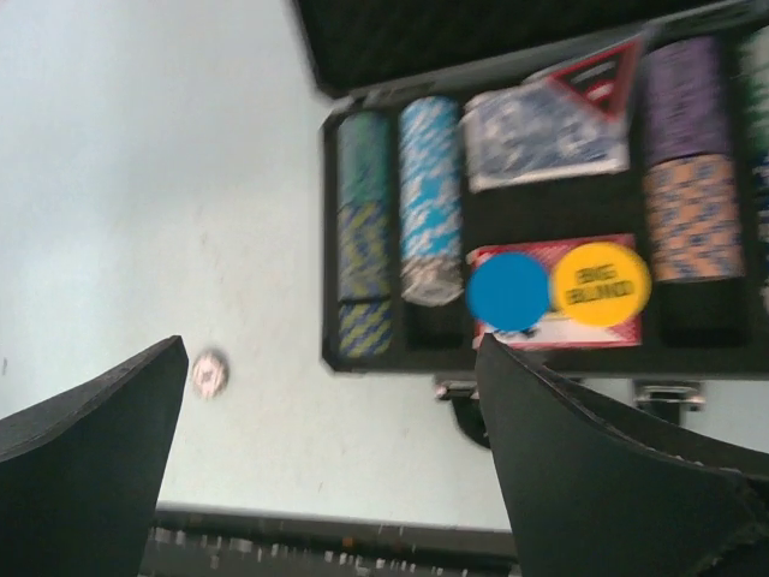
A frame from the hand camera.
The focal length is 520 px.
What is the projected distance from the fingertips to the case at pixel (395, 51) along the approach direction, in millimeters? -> 303 millimeters
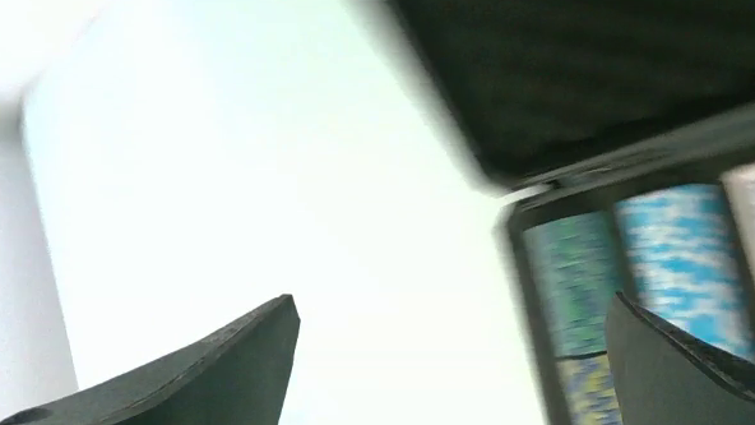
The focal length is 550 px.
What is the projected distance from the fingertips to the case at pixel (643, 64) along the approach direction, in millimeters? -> 138 millimeters
